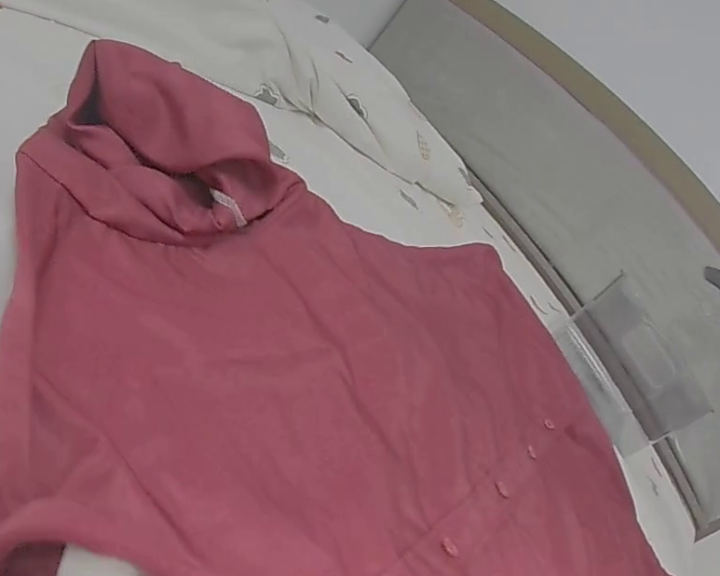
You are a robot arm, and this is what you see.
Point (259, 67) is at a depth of 22.8 in.
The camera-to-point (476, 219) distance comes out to 40.3 in.
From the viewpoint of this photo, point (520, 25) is 51.1 in away.
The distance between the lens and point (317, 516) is 7.4 in.
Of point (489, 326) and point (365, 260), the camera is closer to point (365, 260).
